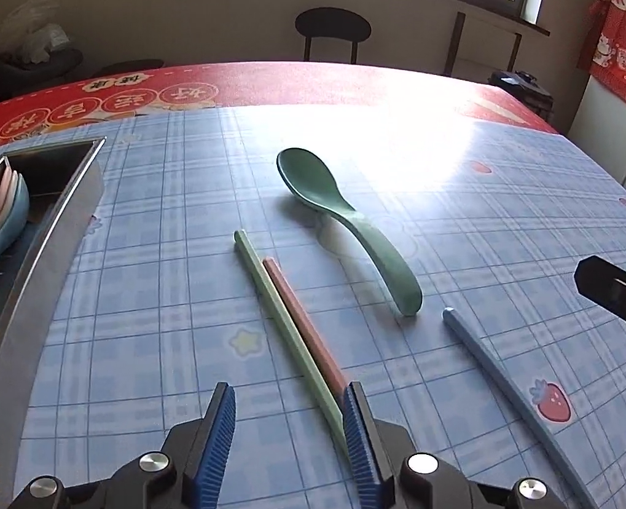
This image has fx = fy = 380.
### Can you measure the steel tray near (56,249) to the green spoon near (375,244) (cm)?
That's roughly 17.3 centimeters.

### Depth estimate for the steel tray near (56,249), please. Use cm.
Approximately 16.8 centimeters.

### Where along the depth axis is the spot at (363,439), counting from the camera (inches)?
Its depth is about 3.4 inches.

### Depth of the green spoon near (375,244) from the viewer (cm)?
20.5 centimeters, roughly.

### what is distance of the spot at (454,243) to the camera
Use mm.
That's 249 millimeters.

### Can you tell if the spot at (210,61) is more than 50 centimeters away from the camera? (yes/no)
yes

